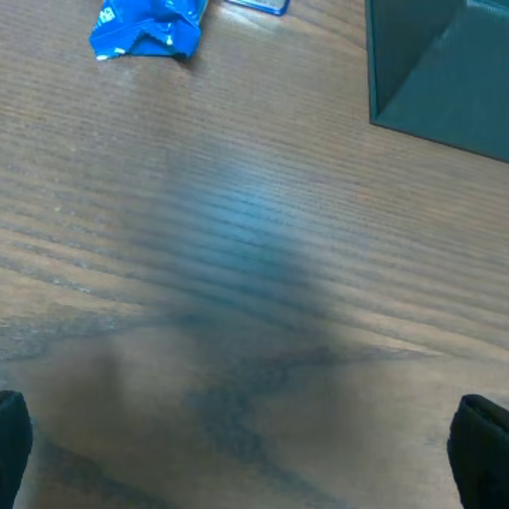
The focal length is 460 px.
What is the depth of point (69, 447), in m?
0.155
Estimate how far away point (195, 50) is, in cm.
24.7
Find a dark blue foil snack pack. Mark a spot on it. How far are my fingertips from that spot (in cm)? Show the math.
Where the fingertips would meet: pixel (231, 418), depth ≈ 9.5 cm
Dark blue foil snack pack: pixel (143, 27), depth ≈ 22.9 cm
Ahead = object depth − fingertip depth = 22.9 − 9.5 = 13.4 cm
Right of the fingertips ≈ -4.6 cm
Down from the fingertips ≈ -14.8 cm
Straight-line distance = √(ahead² + right² + down²) = √(13.4² + (-4.6)² + (-14.8)²) = 20.5 cm
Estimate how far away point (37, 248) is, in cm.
18.1
